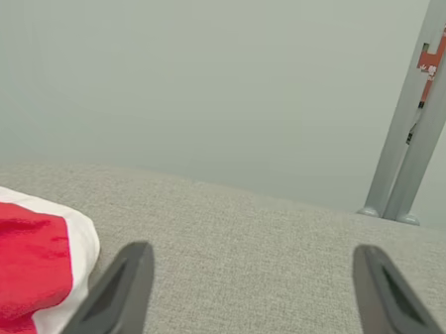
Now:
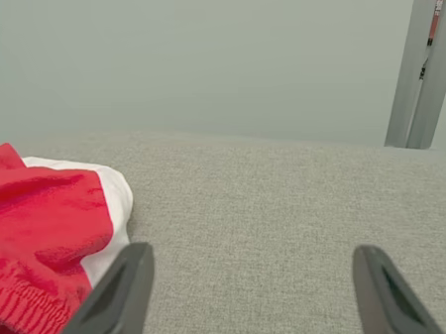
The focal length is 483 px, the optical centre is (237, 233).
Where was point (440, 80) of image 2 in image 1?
[426, 148]
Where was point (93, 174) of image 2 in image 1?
[60, 221]
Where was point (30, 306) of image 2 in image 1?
out of view
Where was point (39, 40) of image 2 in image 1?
[33, 58]
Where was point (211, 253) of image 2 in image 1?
[173, 317]
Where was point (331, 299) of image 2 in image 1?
out of view
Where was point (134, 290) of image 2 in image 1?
on the gripper
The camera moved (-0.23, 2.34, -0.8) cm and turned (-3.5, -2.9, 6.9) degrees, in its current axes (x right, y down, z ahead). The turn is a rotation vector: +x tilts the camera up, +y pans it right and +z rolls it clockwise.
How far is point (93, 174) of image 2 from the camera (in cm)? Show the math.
Same point in image 1: (60, 221)
Lens distortion: small
With the camera's turn undone = (60, 221) rotated by (3.5, 2.9, -6.9) degrees = (85, 212)
Shift in y = 212 - 174 = 38 px
Pixels from centre = 212 - 233 = -21 px
Depth = (focal length · move down - pixels from centre · move ahead) / shift = (483 · 2.34 - (-21) · (-0.8)) / 38 = (1130.22 - 16.8) / 38 = 1113.42 / 38 = 29.3 cm
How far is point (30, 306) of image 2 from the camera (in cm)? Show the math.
Same point in image 1: out of view, so can't triangulate
Estimated depth ≈ 18.4 cm
